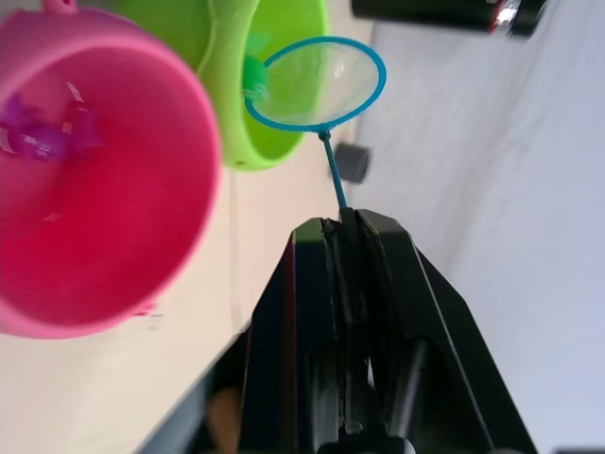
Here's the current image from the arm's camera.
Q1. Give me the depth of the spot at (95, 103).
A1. 16.2 centimeters

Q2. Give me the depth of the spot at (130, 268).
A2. 17.0 centimeters

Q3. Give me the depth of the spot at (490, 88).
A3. 62.7 centimeters

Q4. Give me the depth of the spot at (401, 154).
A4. 72.8 centimeters

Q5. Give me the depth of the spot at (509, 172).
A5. 67.4 centimeters

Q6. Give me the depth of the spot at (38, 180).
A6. 16.5 centimeters

